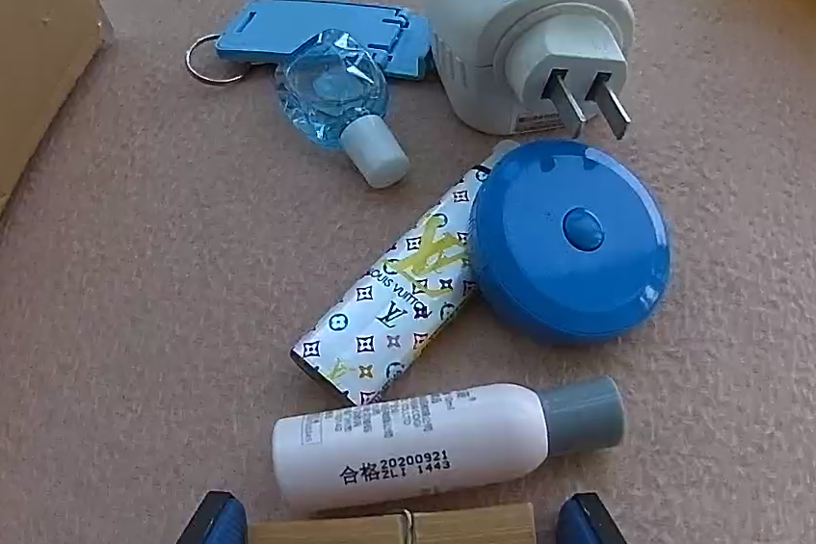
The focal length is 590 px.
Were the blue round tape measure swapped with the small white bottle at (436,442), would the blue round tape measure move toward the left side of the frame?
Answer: yes
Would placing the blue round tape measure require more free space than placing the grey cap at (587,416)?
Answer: yes
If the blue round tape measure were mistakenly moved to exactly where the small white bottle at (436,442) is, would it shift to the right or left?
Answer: left
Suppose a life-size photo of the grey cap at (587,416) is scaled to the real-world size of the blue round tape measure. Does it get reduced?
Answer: no
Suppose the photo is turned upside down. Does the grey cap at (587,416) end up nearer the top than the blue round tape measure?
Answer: yes
